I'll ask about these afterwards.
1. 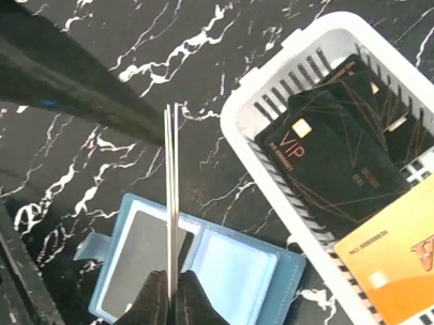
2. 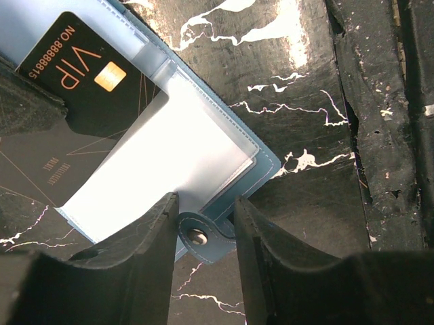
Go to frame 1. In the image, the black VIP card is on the right.
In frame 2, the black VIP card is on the left.
